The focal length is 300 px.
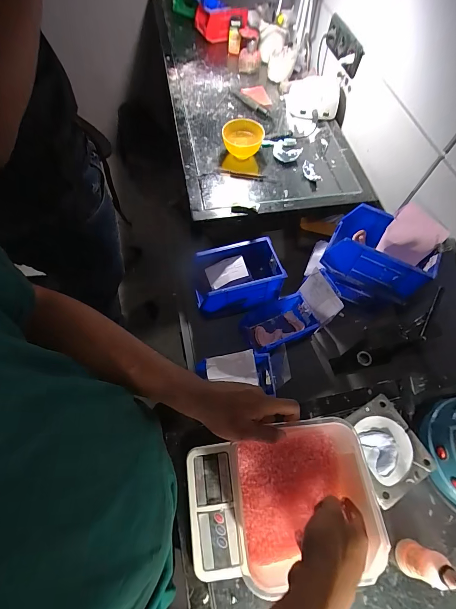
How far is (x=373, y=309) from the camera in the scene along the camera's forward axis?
794 millimetres

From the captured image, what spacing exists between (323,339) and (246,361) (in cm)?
25.7

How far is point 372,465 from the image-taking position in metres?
0.473

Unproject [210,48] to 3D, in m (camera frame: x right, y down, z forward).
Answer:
(-0.060, -0.896, 1.067)

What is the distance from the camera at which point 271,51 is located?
0.904 meters

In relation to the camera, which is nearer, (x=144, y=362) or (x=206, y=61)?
(x=144, y=362)

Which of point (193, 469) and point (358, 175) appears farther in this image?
point (358, 175)

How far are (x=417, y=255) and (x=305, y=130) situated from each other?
0.487 metres

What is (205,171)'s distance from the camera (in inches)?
31.77

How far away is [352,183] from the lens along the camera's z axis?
0.805m

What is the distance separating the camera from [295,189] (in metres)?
0.789

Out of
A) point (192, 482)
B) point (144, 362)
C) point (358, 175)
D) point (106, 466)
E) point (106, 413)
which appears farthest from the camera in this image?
point (358, 175)

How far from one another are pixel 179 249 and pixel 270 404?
4.499 ft

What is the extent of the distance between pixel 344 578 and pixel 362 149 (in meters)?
0.946

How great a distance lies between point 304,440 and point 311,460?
1.12 inches

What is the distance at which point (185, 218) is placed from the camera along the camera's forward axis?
1.584m

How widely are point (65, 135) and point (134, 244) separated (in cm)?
113.3

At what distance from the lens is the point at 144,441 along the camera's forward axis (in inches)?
11.68

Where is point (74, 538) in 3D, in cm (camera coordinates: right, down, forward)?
(-9.5, 14.4, 18.8)

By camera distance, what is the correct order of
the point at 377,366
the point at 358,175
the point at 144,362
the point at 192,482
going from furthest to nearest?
1. the point at 358,175
2. the point at 377,366
3. the point at 192,482
4. the point at 144,362

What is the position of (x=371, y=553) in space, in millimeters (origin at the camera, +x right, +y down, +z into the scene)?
(167, 290, 355)

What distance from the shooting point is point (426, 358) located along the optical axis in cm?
79.1

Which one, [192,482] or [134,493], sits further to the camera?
[192,482]
